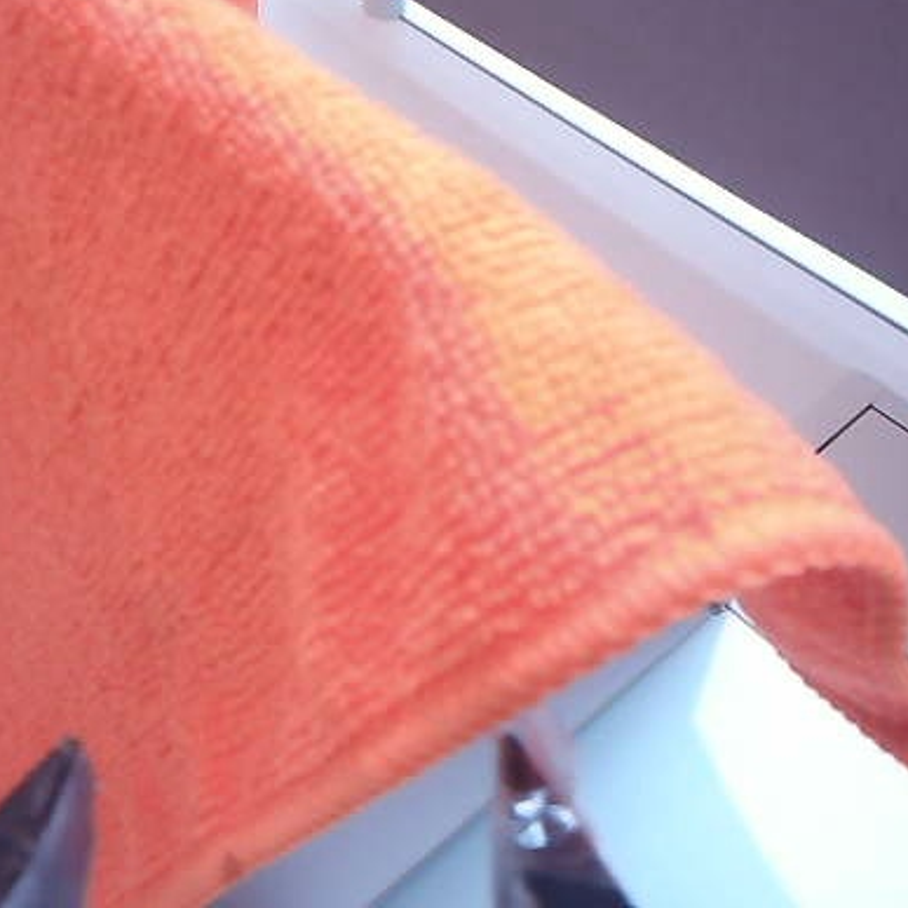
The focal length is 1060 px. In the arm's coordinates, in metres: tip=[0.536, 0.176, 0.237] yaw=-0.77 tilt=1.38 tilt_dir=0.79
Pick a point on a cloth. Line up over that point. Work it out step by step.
Cloth: at (106, 369)
Spot straight below the gripper: (298, 852)
Offset right in the picture ≈ -0.030 m
Offset up in the picture ≈ 0.056 m
Picture right, in the arm's axes = (cos(yaw), sin(yaw)) = (cos(-0.77), sin(-0.77)) = (0.718, -0.696)
Picture up, in the arm's axes = (-sin(yaw), cos(yaw)) = (0.696, 0.718)
Move = offset right · picture right + offset up · picture up = -0.030 · (0.718, -0.696) + 0.056 · (0.696, 0.718) = (0.017, 0.061) m
Goal = tip + move = (0.536, 0.176) + (0.017, 0.061) = (0.553, 0.237) m
Length of the move = √(0.017² + 0.061²) = 0.063 m
Already lined up (within 0.02 m)? 0.063 ≥ 0.02, so no
